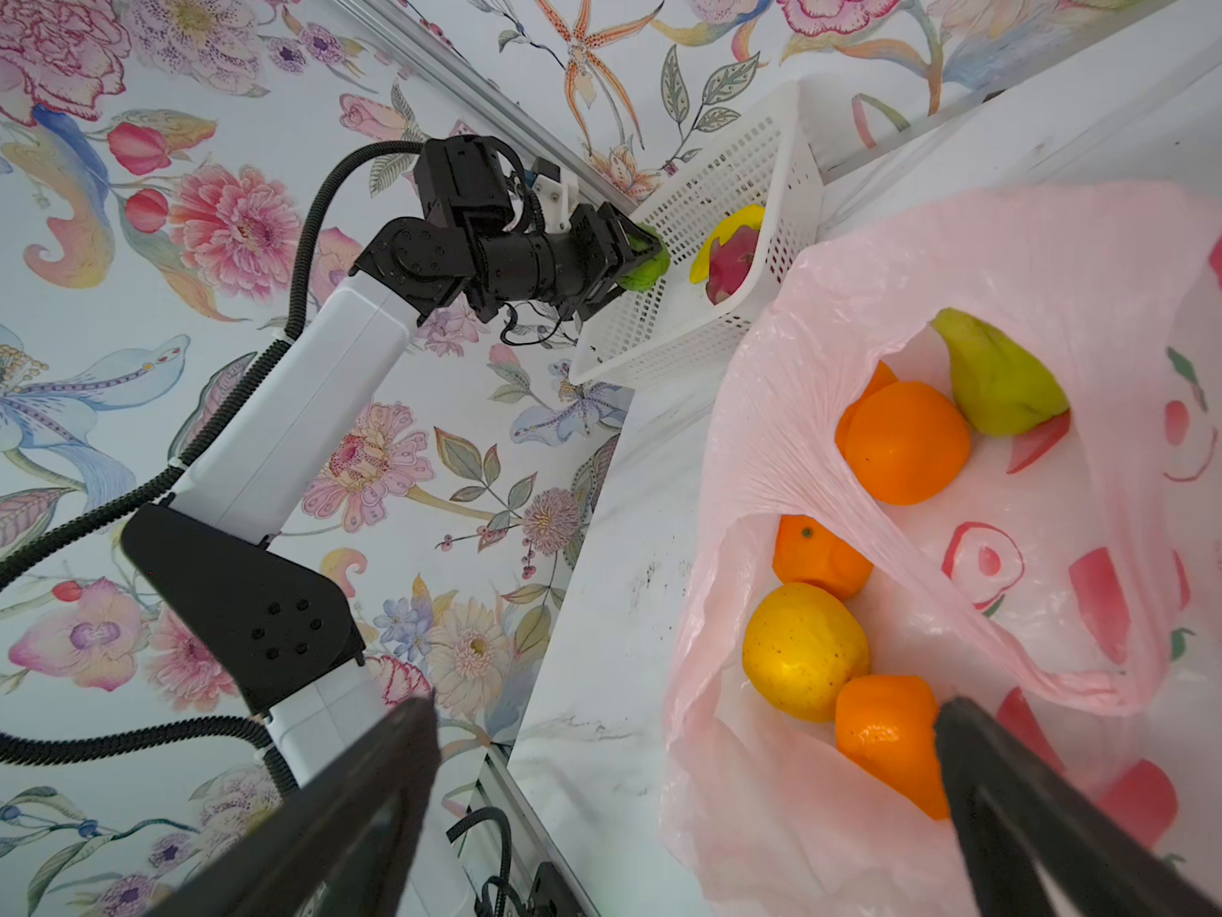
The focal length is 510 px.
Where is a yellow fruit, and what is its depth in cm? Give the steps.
Position in the image: (804, 650)
Edge pixels: (766, 700), (841, 602)
Span in pixels = √((841 − 766)² + (700 − 602)²) = 123 px
Actual span ≈ 7.4 cm
Distance from the camera = focal length × actual span / span in pixels = 510 × 7.4 / 123 = 30.7 cm
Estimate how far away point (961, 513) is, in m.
0.325
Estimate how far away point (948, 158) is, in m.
0.453
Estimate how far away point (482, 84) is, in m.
0.681
